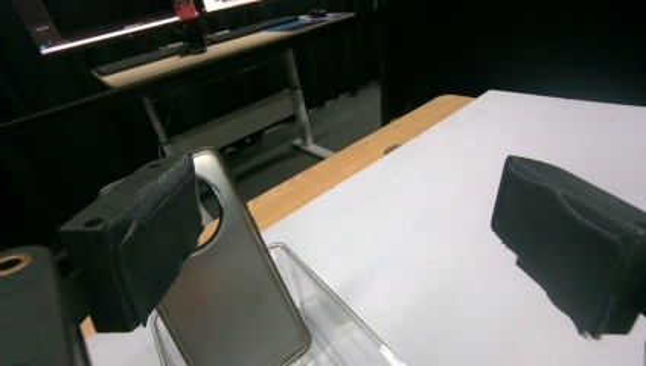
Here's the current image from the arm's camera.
Question: Report the depth value at the metal plate at (229, 290). Round it.
Answer: 0.2 meters

Question: Report the depth value at the surface at (485, 67). Round it.
Answer: 1.2 meters

Question: Report the depth value at the surface at (154, 98). Round it.
Answer: 1.4 meters

Question: Report the depth value at the surface at (383, 26). Round it.
Answer: 1.4 meters

Question: Report the depth value at the surface at (325, 73). Round it.
Answer: 2.5 meters

Question: Report the depth value at the surface at (101, 37). Round it.
Answer: 1.3 meters

Question: What's the z-distance of the surface at (197, 29) from the camera? Round it.
Answer: 1.2 meters

Question: What is the true 3D distance from the metal plate at (229, 290) to the surface at (101, 37)? Round it.
Answer: 1.4 meters

